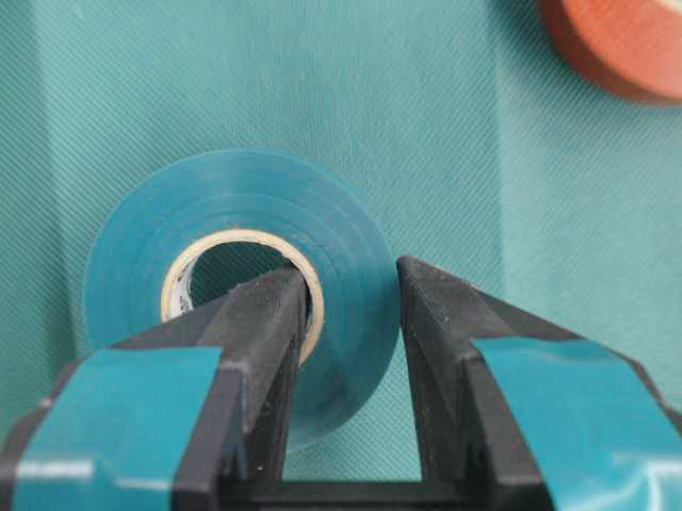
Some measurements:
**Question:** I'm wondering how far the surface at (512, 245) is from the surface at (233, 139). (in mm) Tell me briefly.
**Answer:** About 78 millimetres.

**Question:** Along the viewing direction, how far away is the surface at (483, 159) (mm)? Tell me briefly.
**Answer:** Depth: 177 millimetres.

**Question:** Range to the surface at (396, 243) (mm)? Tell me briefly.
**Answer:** 179 millimetres, roughly.

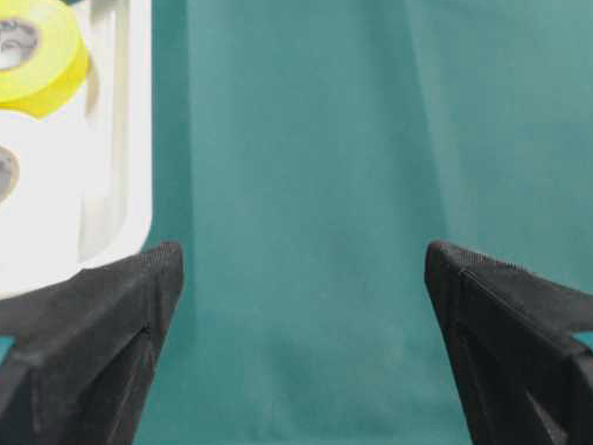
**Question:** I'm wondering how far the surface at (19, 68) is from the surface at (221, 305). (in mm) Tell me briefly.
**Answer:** About 158 millimetres.

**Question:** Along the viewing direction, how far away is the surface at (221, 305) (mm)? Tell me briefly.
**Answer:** Depth: 317 millimetres.

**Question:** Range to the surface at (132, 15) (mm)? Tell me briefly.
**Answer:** 352 millimetres, roughly.

